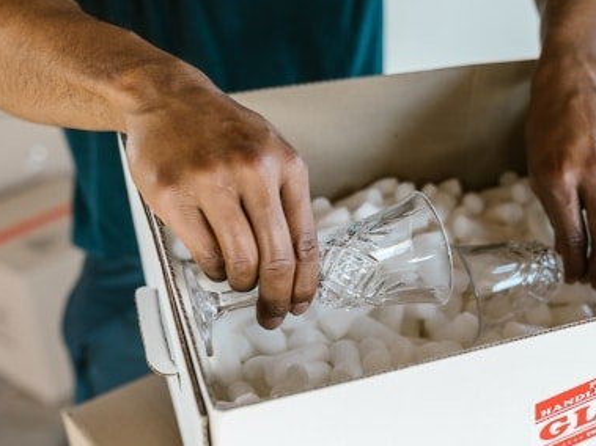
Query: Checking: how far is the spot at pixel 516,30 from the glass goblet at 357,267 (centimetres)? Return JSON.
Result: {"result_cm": 116.7}
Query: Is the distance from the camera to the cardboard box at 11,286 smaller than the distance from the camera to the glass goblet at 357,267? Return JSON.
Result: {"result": false}
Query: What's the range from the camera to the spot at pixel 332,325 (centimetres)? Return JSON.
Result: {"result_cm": 88.1}
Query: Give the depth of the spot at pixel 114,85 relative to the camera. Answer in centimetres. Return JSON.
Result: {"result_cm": 80.5}
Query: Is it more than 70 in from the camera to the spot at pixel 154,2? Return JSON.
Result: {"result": false}
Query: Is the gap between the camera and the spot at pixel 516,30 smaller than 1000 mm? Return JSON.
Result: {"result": false}
